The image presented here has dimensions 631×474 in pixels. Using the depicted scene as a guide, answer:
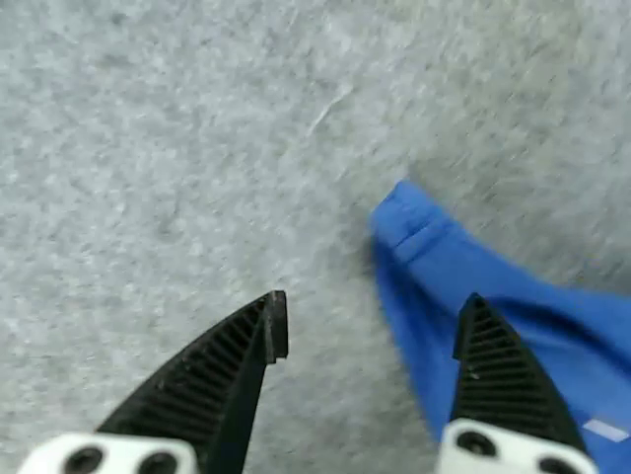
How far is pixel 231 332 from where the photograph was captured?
11.2 cm

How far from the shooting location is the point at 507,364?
0.09 metres

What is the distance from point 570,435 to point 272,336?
0.07m

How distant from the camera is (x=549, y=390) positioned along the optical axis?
0.287 feet

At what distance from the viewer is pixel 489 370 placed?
0.09m

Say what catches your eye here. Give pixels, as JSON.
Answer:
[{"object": "sleeve cuff", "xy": [406, 225]}]

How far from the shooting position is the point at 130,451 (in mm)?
73

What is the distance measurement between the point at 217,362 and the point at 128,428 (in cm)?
2.2

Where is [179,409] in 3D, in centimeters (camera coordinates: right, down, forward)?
(-2.4, 3.5, 8.8)

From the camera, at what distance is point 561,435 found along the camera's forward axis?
0.256 feet

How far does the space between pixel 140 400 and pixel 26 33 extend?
0.15 metres

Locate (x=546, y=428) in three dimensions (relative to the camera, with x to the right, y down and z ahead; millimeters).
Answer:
(43, 35, 79)

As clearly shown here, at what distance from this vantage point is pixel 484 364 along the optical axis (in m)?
0.10

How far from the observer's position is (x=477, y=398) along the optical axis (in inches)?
3.43
